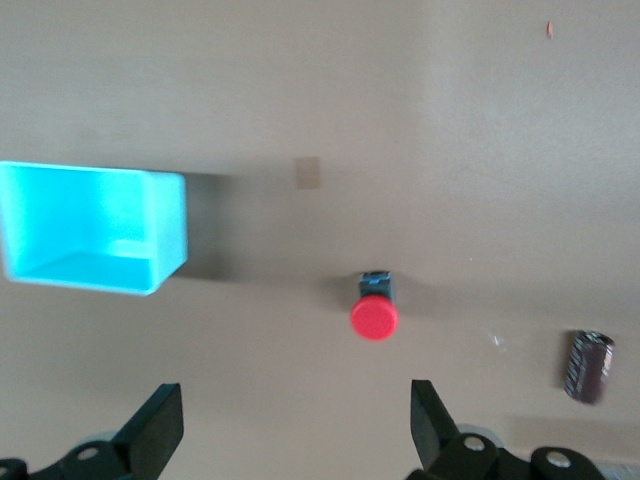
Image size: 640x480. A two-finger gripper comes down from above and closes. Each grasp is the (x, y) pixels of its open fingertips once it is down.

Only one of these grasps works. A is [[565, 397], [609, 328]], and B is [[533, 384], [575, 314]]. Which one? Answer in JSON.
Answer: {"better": "A", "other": "misses"}

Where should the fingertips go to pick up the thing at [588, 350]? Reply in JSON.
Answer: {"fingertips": [[556, 358], [613, 367]]}

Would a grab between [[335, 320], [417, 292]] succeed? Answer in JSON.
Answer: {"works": true}

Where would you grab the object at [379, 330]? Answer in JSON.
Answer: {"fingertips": [[340, 303], [407, 306]]}

